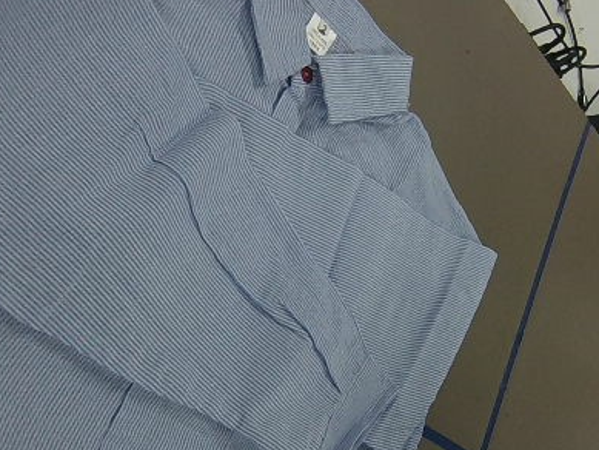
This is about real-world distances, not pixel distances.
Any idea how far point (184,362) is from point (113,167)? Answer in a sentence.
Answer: Point (113,167) lies at a distance from point (184,362) of about 129 millimetres.
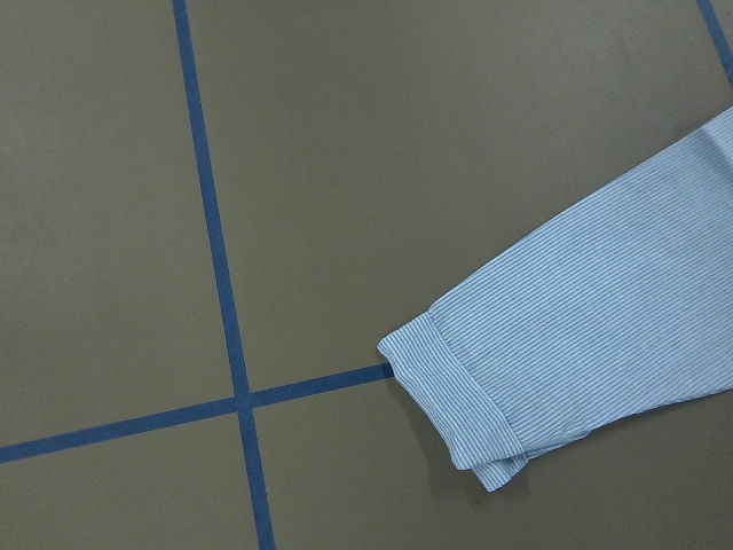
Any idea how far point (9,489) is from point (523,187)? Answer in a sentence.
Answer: Point (523,187) lies at a distance from point (9,489) of about 396 millimetres.
